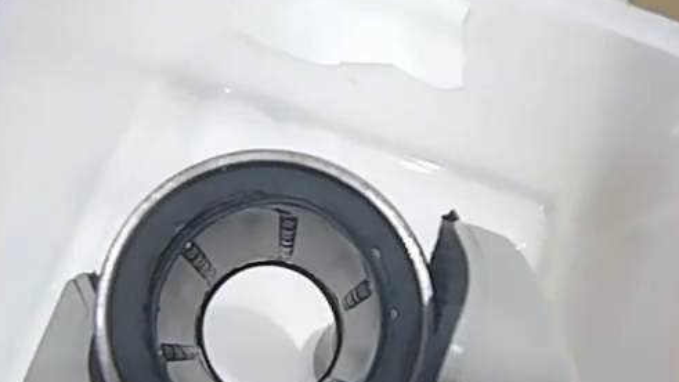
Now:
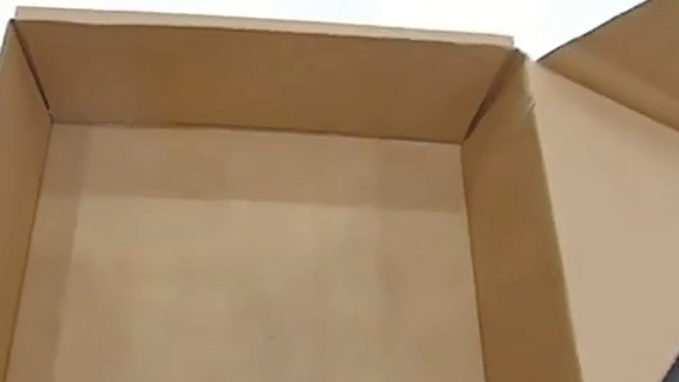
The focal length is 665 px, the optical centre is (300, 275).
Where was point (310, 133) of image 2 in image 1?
out of view
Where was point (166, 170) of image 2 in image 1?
out of view
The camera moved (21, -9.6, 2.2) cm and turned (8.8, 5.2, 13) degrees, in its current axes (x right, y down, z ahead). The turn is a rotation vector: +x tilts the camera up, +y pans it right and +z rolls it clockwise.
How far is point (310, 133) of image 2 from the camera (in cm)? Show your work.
In image 1: out of view, so can't triangulate
Depth ≈ 32.1 cm
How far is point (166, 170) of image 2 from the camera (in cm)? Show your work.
In image 1: out of view, so can't triangulate
Depth ≈ 30.8 cm
